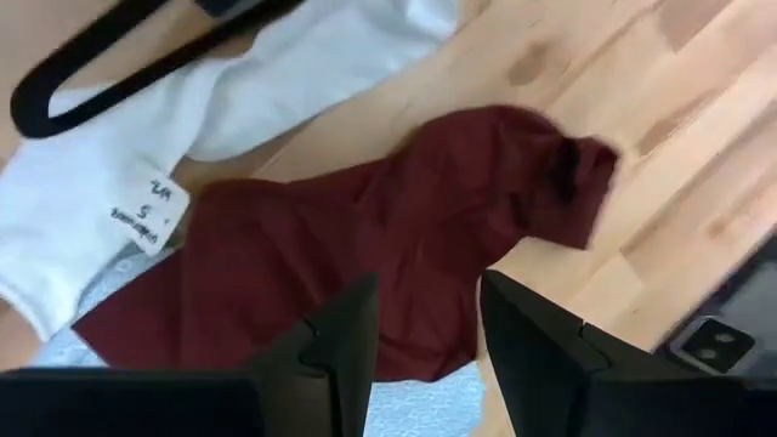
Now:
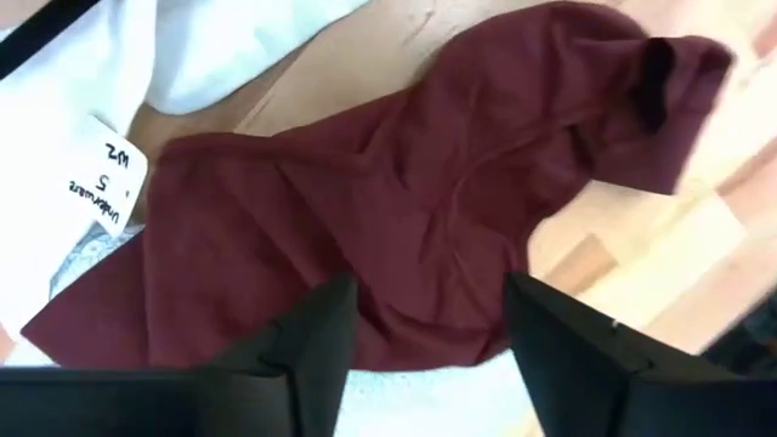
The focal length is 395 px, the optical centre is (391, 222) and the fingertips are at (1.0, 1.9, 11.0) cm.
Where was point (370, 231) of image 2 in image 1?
[360, 263]
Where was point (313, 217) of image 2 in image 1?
[319, 249]
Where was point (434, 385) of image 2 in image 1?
[404, 395]
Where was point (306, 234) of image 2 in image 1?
[312, 263]
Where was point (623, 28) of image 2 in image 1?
[546, 128]
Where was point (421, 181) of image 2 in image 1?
[398, 228]
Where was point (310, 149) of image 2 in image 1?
[318, 197]
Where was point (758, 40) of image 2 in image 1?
[640, 142]
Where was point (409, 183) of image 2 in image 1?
[389, 230]
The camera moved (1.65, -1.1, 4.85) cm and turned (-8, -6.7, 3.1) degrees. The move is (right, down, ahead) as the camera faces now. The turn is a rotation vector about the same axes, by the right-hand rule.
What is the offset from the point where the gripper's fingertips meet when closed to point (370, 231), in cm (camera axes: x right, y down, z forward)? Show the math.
Match in image 1: (360, 263)
Lens distortion: small
Corrected for the turn = (360, 263) rotated by (8, 6.7, -3.1) degrees = (407, 208)
Parallax in x = 407 − 370 = 37 px
Pixels from centre = 407 − 391 = 16 px
Depth = (focal length × move right − pixels from centre × move ahead) ÷ parallax = (395 × 1.65 − 16 × 4.85) ÷ 37 = (651.75 − 77.6) ÷ 37 = 574.15 ÷ 37 = 15.5 cm
Right of the camera = (x − centre x) × depth ÷ focal length = (370 − 391) × 15.5 ÷ 395 = -0.8 cm
Down from the camera = (y − centre y) × depth ÷ focal length = (231 − 222) × 15.5 ÷ 395 = 0.4 cm
Offset = (right, down, depth) − fingertips = (-0.8, 0.4, 15.5) − (1.0, 1.9, 11.0) = (-1.8, -1.5, 4.5) cm
Is that point where the fingertips would close? no
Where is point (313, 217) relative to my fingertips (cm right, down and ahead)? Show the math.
Match in image 1: (319, 249)
Lens distortion: small
Corrected for the turn = (319, 249) rotated by (8, 6.7, -3.1) degrees = (366, 196)
Parallax in x = 366 − 313 = 53 px
Pixels from centre = 366 − 391 = -25 px
Depth = (focal length × move right − pixels from centre × move ahead) ÷ parallax = (395 × 1.65 − (-25) × 4.85) ÷ 53 = (651.75 − (-121.25)) ÷ 53 = 773 ÷ 53 = 14.6 cm
Right of the camera = (x − centre x) × depth ÷ focal length = (313 − 391) × 14.6 ÷ 395 = -2.9 cm
Down from the camera = (y − centre y) × depth ÷ focal length = (217 − 222) × 14.6 ÷ 395 = -0.2 cm
Offset = (right, down, depth) − fingertips = (-2.9, -0.2, 14.6) − (1.0, 1.9, 11.0) = (-3.9, -2.1, 3.6) cm
Is that point where the fingertips would close? no
